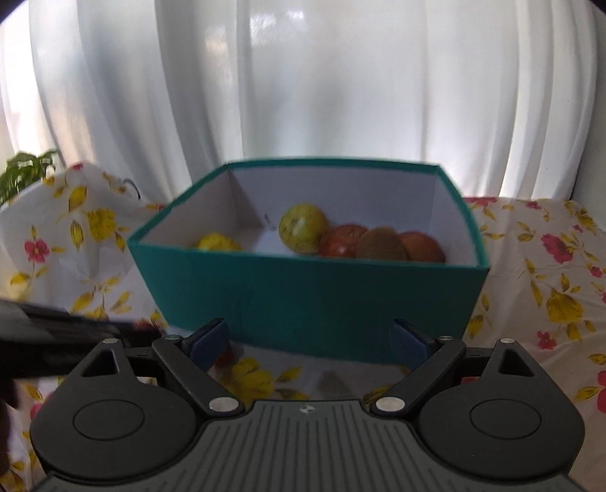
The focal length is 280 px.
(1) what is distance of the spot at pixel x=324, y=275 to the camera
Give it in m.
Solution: approximately 0.178 m
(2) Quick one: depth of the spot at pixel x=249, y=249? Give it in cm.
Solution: approximately 38.5 cm
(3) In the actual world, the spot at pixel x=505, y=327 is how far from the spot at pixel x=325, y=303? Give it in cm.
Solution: approximately 20.1 cm
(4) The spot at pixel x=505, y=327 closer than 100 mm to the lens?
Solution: no
